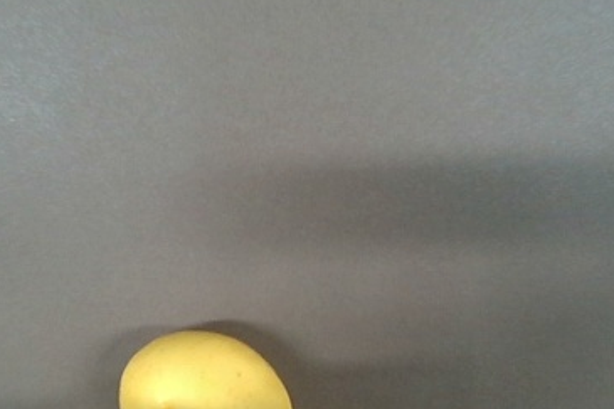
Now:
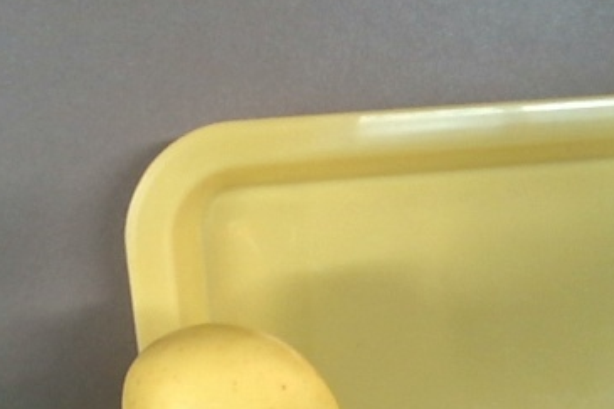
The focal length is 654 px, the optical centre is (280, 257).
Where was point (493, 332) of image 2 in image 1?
out of view
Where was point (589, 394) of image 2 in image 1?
out of view
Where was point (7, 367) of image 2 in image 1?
out of view
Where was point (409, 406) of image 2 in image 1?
out of view
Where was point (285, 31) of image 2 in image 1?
out of view
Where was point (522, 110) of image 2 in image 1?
out of view
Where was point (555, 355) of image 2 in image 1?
out of view
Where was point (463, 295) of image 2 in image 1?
out of view
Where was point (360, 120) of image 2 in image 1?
out of view
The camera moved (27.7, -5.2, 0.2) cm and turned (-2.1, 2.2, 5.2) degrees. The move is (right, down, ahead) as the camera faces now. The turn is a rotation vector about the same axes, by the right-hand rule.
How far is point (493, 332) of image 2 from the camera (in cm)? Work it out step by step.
Same point in image 1: out of view, so can't triangulate
Estimated depth ≈ 26.0 cm
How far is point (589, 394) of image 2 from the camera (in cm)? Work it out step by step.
Same point in image 1: out of view, so can't triangulate
Estimated depth ≈ 27.1 cm
